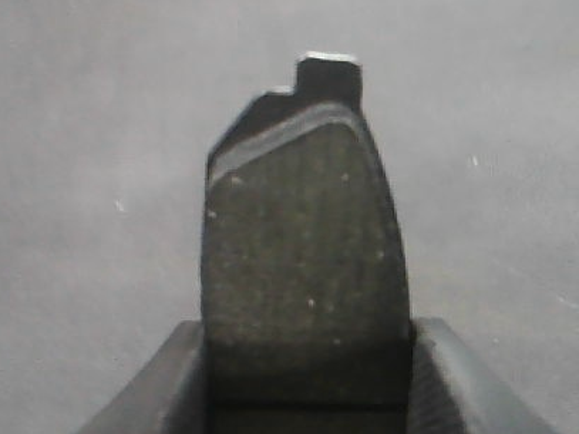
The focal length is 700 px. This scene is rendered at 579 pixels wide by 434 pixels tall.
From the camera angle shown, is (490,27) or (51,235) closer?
(51,235)

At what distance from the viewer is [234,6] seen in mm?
800

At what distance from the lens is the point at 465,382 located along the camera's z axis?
0.322ft

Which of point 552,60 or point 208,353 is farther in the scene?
point 552,60

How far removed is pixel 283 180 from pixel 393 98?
0.55 metres

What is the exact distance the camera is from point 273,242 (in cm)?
11.3

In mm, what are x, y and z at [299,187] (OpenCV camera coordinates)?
(2, -5, 112)

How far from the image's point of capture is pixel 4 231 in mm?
518

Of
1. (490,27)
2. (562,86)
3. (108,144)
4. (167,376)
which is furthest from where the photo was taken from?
(490,27)

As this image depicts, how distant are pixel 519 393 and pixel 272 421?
31.6 cm

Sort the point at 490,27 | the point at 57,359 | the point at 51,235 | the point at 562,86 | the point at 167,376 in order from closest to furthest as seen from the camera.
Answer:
the point at 167,376, the point at 57,359, the point at 51,235, the point at 562,86, the point at 490,27

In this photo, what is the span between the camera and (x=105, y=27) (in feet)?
2.51

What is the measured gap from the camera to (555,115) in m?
0.61

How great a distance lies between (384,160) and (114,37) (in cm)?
34.8

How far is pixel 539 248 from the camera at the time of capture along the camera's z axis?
1.599 feet

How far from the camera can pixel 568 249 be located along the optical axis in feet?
1.59

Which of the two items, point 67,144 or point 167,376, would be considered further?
point 67,144

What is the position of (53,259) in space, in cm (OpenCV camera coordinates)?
(-16.3, 2.9, 49.4)

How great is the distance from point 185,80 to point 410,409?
593mm

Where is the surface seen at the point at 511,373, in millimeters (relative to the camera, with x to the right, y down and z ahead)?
(129, 91, 410)

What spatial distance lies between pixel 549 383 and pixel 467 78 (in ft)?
1.14

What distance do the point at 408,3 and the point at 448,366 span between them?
75.1cm

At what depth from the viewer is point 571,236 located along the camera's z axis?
494mm
